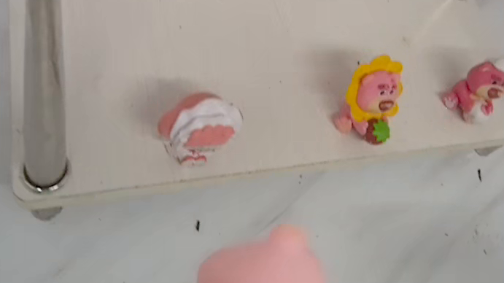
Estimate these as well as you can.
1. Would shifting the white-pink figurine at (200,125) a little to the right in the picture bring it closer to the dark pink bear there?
Yes
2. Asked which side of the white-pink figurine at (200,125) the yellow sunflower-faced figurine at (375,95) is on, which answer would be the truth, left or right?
Right
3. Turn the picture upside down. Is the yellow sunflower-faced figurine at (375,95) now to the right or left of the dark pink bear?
Right
